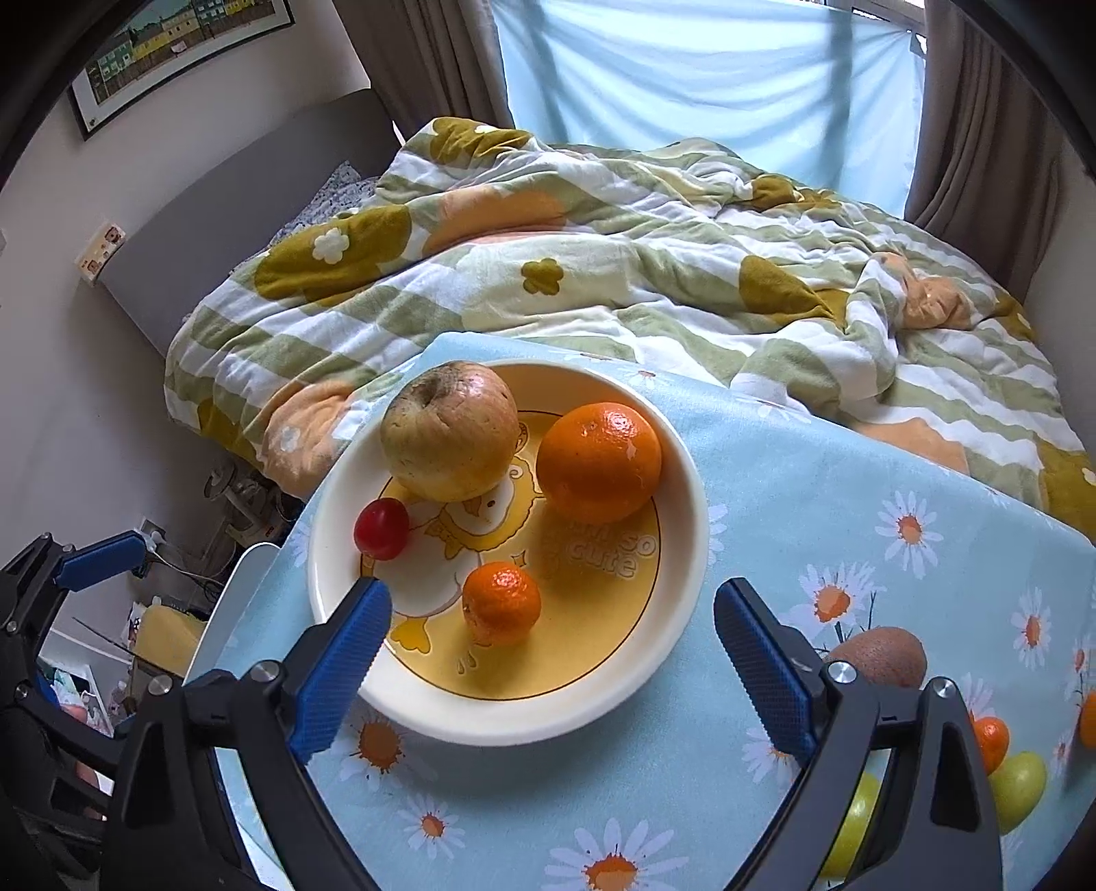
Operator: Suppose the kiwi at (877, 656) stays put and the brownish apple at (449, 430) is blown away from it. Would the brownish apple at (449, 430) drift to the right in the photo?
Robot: no
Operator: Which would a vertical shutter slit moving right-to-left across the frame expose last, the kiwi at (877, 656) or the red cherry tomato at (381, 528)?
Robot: the red cherry tomato
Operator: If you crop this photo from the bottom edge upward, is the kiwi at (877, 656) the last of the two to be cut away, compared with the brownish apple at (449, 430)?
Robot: no
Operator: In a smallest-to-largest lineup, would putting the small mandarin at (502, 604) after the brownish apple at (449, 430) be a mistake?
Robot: yes
